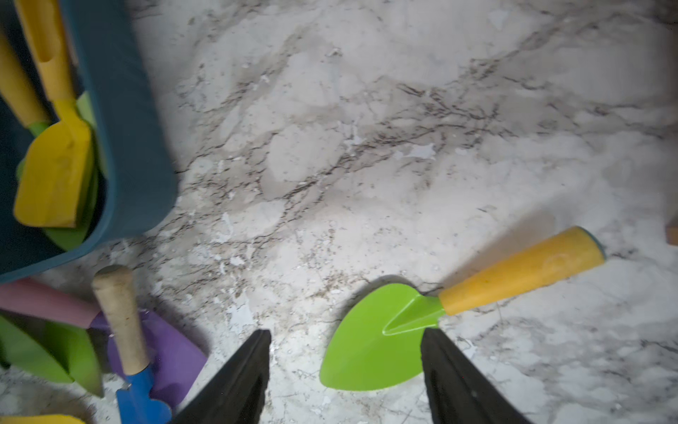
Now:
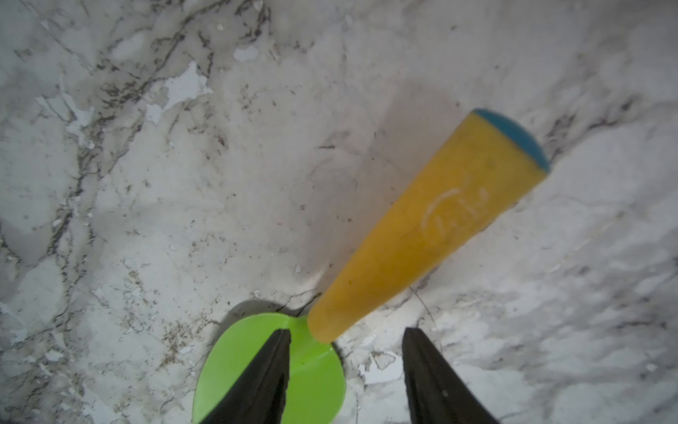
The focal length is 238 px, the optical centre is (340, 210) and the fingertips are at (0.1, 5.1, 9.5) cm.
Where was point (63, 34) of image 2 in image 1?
[372, 102]
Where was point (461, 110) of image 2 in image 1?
[555, 221]
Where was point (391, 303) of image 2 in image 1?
[482, 309]
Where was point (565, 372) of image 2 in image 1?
[569, 392]
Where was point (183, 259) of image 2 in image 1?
[369, 235]
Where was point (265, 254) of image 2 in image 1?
[421, 251]
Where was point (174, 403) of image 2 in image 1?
[303, 327]
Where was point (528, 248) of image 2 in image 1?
[568, 305]
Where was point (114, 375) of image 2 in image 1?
[272, 290]
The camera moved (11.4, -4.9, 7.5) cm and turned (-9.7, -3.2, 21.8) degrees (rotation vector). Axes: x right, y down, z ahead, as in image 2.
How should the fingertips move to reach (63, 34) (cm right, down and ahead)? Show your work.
In image 1: (372, 102)
Lens distortion: small
Without the rotation = (372, 102) rotated by (9.7, 3.2, -21.8) degrees = (334, 42)
Shift in x = 334 − 63 = 271 px
Pixels from centre = 334 − 340 = -6 px
Depth = (focal length × move right − pixels from centre × move ahead) / shift = (238 × 11.4 − (-6) × 7.5) / 271 = (2713.2 − (-45)) / 271 = 2758.2 / 271 = 10.2 cm
Right of the camera ≈ -11.9 cm
Down from the camera ≈ -7.0 cm
From the fingertips = (right, down, depth) − fingertips = (-11.9, -7.0, 10.2) − (0.1, 5.1, 9.5) = (-12.0, -12.1, 0.7) cm
If I closed now, would that point be between the fingertips? no
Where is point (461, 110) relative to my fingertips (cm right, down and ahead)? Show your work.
In image 1: (555, 221)
Lens distortion: small
Without the rotation = (555, 221) rotated by (9.7, 3.2, -21.8) degrees = (568, 90)
Shift in x = 568 − 461 = 107 px
Pixels from centre = 568 − 340 = 228 px
Depth = (focal length × move right − pixels from centre × move ahead) / shift = (238 × 11.4 − 228 × 7.5) / 107 = (2713.2 − 1710) / 107 = 1003.2 / 107 = 9.4 cm
Right of the camera ≈ 4.8 cm
Down from the camera ≈ -3.7 cm
From the fingertips = (right, down, depth) − fingertips = (4.8, -3.7, 9.4) − (0.1, 5.1, 9.5) = (4.7, -8.8, -0.1) cm
If I closed now, would that point be between the fingertips? no
